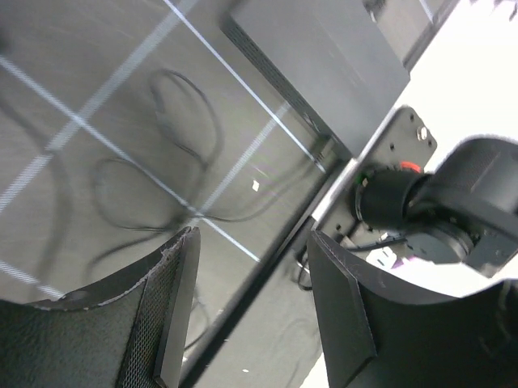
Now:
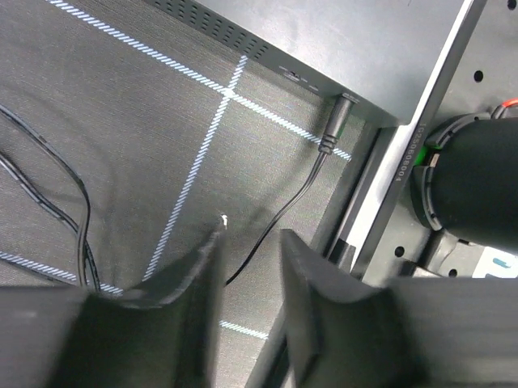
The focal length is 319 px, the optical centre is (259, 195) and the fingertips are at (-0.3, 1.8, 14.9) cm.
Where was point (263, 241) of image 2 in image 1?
[271, 202]
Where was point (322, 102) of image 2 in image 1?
[318, 137]
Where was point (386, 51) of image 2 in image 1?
[355, 121]
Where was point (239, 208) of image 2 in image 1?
[264, 179]
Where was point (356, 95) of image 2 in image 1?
[338, 138]
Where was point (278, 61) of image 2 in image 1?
[305, 110]
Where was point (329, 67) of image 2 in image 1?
[329, 121]
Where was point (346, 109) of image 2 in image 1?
[331, 144]
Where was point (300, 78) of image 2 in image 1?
[312, 122]
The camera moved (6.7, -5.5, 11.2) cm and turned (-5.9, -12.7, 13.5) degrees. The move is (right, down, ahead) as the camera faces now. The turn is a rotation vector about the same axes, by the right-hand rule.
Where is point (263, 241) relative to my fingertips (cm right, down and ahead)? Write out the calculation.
Same point in image 1: (271, 202)
Lens distortion: small
Without the rotation = (271, 202) rotated by (5.9, 12.7, -13.5) degrees = (341, 157)
Shift in y = 157 - 241 = -84 px
Pixels from centre = 157 - 195 = -38 px
Depth = (focal length * move down - pixels from centre * move ahead) / shift = (319 * (-5.5) - (-38) * 11.2) / (-84) = (-1754.5 - (-425.6)) / (-84) = -1328.9 / (-84) = 15.8 cm
Right of the camera = (x - centre x) * depth / focal length = (263 - 259) * 15.8 / 319 = 0.2 cm
Down from the camera = (y - centre y) * depth / focal length = (241 - 195) * 15.8 / 319 = 2.3 cm
From the fingertips = (right, down, depth) - fingertips = (0.2, 2.3, 15.8) - (-0.3, 1.8, 14.9) = (0.5, 0.5, 0.9) cm
Between the fingers? yes
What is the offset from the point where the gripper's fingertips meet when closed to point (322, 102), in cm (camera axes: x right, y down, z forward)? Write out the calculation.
Same point in image 1: (318, 137)
Lens distortion: small
Without the rotation = (318, 137) rotated by (5.9, 12.7, -13.5) degrees = (376, 75)
Shift in x = 376 - 322 = 54 px
Pixels from centre = 376 - 259 = 117 px
Depth = (focal length * move right - pixels from centre * move ahead) / shift = (319 * 6.7 - 117 * 11.2) / 54 = (2137.3 - 1310.4) / 54 = 826.9 / 54 = 15.3 cm
Right of the camera = (x - centre x) * depth / focal length = (322 - 259) * 15.3 / 319 = 3.0 cm
Down from the camera = (y - centre y) * depth / focal length = (102 - 195) * 15.3 / 319 = -4.5 cm
From the fingertips = (right, down, depth) - fingertips = (3.0, -4.5, 15.3) - (-0.3, 1.8, 14.9) = (3.3, -6.3, 0.4) cm
Between the fingers? no
